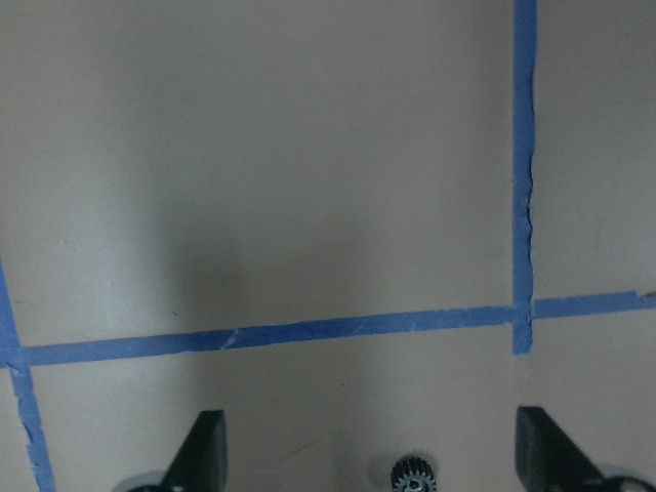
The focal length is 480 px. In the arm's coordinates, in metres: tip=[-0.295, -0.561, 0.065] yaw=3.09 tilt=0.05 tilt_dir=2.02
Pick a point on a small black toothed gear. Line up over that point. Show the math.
Small black toothed gear: pixel (413, 476)
Going straight down, the gripper lands at: (354, 345)
Gap right in the image: about 0.028 m
Gap up in the image: about -0.066 m
Image right, in the arm's axes = (cos(yaw), sin(yaw)) = (cos(3.09), sin(3.09)) = (-0.999, 0.052)
Image up, in the arm's axes = (-sin(yaw), cos(yaw)) = (-0.052, -0.999)
Move = gap right * image right + gap up * image up = 0.028 * (-0.999, 0.052) + (-0.066) * (-0.052, -0.999) = (-0.025, 0.067) m
New position = tip + move = (-0.295, -0.561) + (-0.025, 0.067) = (-0.320, -0.494) m
Length of the move = sqrt((-0.025)^2 + 0.067^2) = 0.072 m
Lined up before the move (within 0.02 m)? 0.072 >= 0.02, so no
